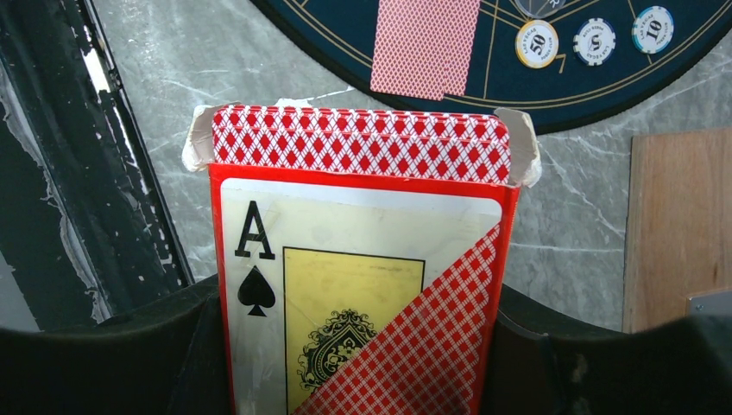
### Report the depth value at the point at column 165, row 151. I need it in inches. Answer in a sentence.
Looking through the camera, the point at column 165, row 151 is about 11.8 inches away.

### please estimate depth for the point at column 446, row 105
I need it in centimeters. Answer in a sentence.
Looking through the camera, the point at column 446, row 105 is about 32.1 centimeters away.

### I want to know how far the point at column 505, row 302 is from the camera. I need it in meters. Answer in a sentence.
Looking through the camera, the point at column 505, row 302 is about 0.088 meters away.

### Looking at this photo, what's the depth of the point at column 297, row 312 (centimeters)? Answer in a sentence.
The z-distance from the camera to the point at column 297, row 312 is 8.6 centimeters.

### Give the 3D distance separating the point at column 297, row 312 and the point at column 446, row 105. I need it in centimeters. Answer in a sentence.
A straight line from the point at column 297, row 312 to the point at column 446, row 105 would be 27.1 centimeters long.

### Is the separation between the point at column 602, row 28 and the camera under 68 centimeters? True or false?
true

